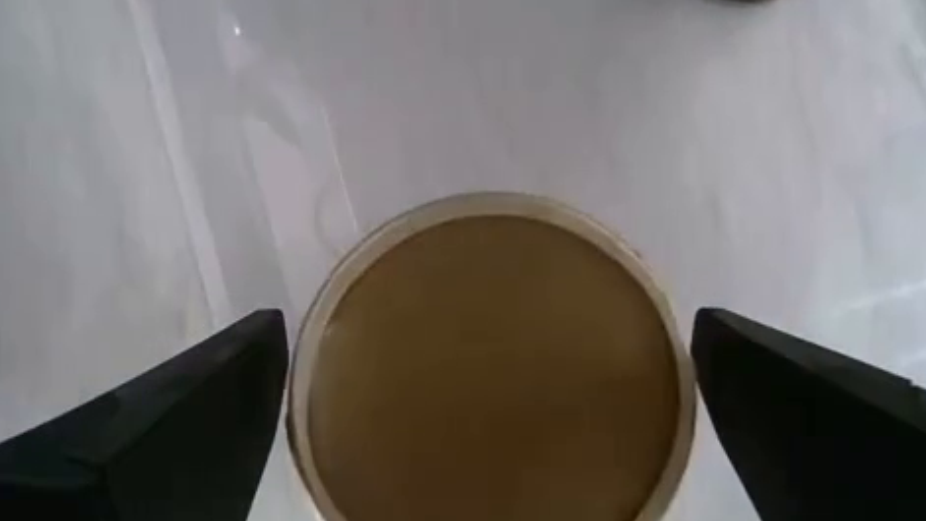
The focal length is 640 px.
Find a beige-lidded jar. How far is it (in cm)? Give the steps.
Position in the image: (488, 386)
Opposite edges: (288, 385), (694, 385)
Apparent span = 694 − 288 = 406 px
Real span ≈ 6.3 cm
Depth = focal length × real span ÷ apparent span = 640 × 6.3 ÷ 406 = 9.9 cm
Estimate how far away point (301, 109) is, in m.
0.212
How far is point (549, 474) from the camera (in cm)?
9.9
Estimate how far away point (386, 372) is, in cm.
9.8
